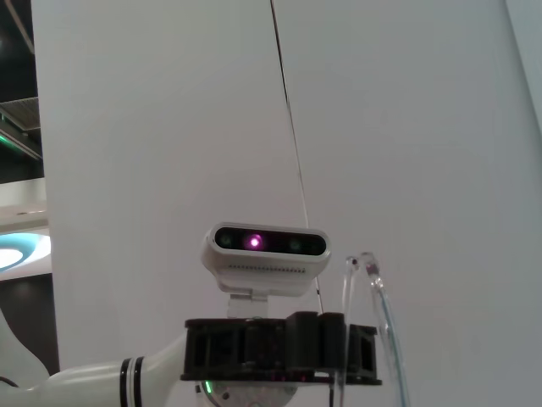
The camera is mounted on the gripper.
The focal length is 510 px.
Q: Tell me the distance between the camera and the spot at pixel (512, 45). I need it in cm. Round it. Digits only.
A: 79
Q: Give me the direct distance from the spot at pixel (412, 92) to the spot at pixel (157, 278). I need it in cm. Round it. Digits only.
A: 48
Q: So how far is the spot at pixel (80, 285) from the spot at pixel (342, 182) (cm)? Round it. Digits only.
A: 42
